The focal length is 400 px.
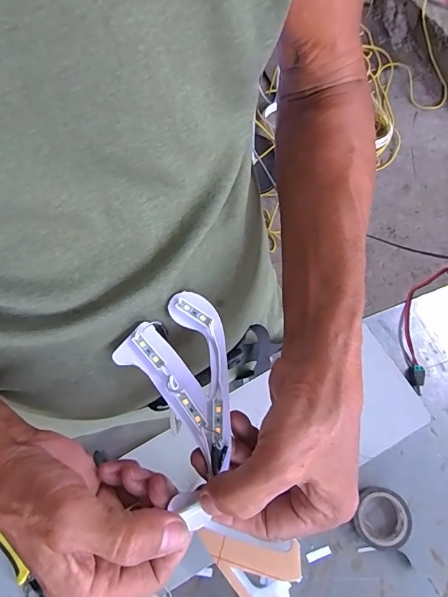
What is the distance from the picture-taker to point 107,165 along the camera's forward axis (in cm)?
21.0

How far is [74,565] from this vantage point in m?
0.204

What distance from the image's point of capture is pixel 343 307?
0.777ft

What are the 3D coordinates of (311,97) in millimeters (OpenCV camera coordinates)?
(66, -151, 300)

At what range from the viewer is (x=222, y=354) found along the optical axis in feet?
0.831

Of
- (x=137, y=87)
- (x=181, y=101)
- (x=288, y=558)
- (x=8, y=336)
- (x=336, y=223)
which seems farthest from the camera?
(x=288, y=558)

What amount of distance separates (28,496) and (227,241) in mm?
189

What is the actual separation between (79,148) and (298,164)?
0.171 metres

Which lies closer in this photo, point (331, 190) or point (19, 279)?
point (19, 279)

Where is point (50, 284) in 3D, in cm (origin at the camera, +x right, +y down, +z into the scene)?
(-10.4, -0.8, 23.9)

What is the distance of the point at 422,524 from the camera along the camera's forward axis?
1.363ft

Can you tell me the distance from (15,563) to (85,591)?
10.89 inches

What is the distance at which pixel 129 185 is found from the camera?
9.03 inches

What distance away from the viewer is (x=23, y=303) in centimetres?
23.5

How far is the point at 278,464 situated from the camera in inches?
7.64

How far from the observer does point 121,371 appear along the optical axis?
0.877 feet

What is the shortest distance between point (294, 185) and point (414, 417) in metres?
0.310

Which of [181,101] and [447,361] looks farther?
[447,361]

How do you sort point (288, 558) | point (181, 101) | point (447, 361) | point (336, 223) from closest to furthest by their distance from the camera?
point (181, 101)
point (336, 223)
point (288, 558)
point (447, 361)

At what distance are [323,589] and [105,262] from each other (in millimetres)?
388

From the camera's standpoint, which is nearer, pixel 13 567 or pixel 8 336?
pixel 8 336

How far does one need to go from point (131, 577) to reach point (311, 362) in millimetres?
154

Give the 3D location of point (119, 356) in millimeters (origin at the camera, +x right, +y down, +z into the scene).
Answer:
(-65, 36, 250)
